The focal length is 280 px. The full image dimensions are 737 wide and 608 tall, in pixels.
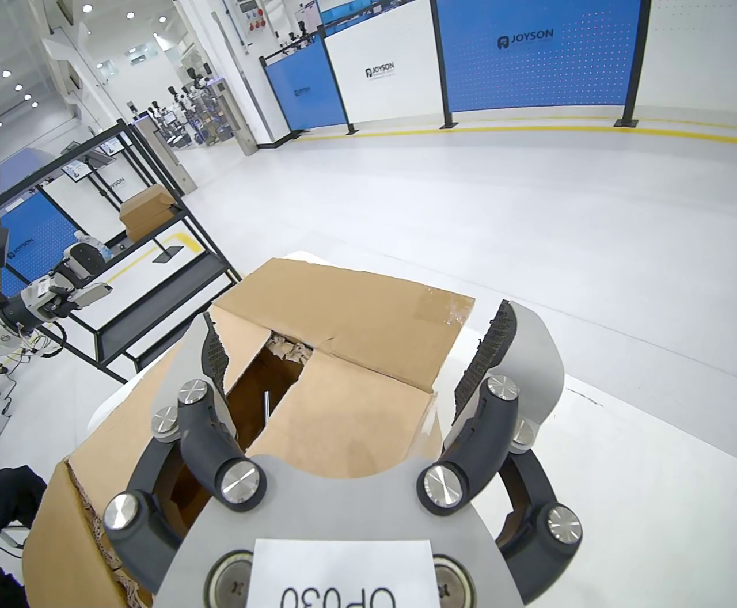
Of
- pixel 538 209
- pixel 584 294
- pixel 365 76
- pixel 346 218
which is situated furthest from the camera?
pixel 365 76

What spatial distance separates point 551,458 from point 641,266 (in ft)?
4.284

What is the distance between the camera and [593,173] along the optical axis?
150.4cm

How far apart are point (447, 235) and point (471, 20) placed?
6.352ft

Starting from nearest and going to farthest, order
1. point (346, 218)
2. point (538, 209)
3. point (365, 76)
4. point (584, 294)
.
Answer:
point (584, 294) < point (538, 209) < point (346, 218) < point (365, 76)

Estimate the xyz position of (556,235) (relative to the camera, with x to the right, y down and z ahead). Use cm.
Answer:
(102.6, -31.0, 129.6)

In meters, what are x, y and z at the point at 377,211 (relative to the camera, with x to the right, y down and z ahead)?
(0.195, -0.627, 1.996)

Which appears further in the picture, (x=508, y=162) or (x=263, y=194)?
(x=263, y=194)

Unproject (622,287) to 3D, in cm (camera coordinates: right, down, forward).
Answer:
(109.3, -4.5, 101.1)

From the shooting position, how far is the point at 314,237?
2.062 meters

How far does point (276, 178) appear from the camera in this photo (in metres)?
3.224

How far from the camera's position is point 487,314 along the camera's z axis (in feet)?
3.739

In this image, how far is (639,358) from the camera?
0.832 metres

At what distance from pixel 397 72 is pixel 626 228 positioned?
102.45 inches

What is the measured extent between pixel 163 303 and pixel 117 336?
10.20 inches

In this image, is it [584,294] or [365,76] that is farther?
[365,76]

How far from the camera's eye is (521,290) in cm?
115.7

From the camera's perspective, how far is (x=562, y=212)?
54.53 inches

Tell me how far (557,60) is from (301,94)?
10.091 feet

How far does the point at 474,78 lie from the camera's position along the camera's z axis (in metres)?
2.248

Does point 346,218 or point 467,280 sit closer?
point 467,280

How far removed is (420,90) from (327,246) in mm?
2070

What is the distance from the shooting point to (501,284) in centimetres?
121.9
